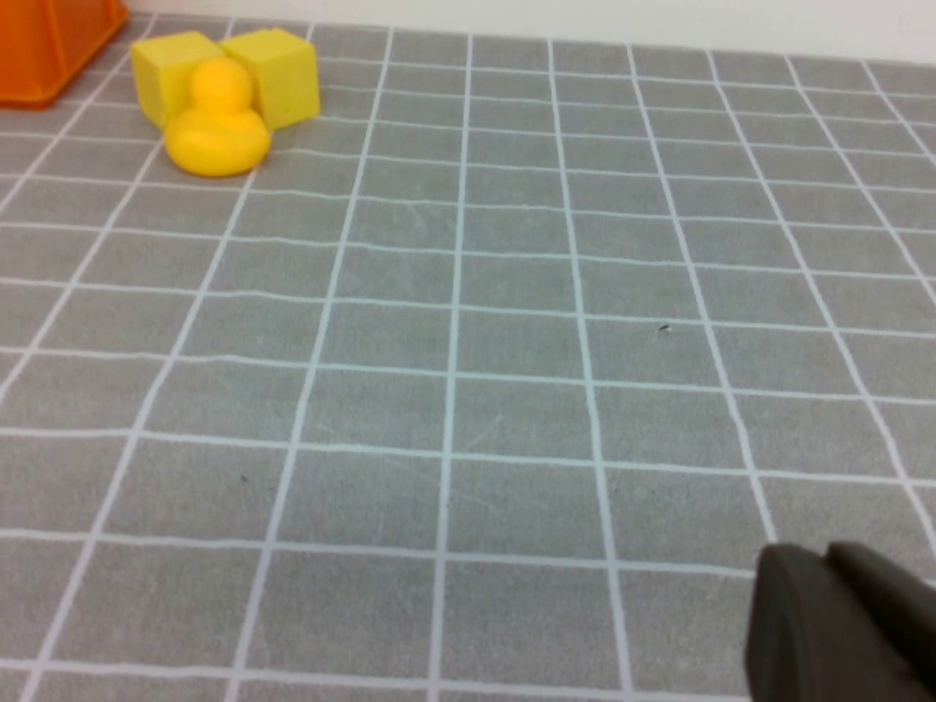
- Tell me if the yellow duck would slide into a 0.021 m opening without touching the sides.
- nope
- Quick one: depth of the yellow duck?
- approx. 0.417 m
